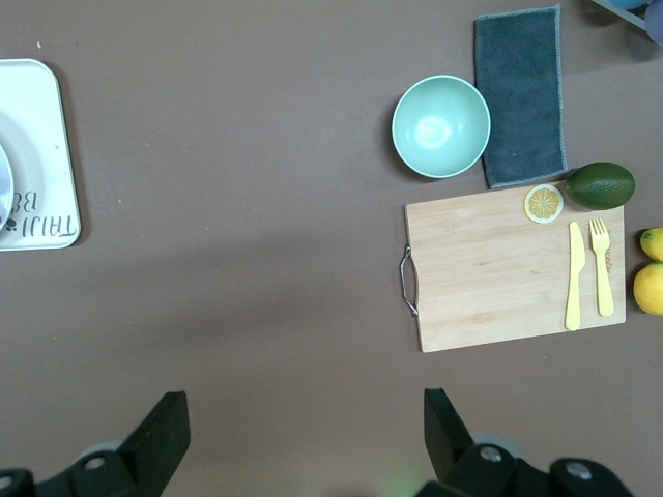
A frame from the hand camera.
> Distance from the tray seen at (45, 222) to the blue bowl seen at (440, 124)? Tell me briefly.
~60.0 centimeters
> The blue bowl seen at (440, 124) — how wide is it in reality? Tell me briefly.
13.3 centimeters wide.
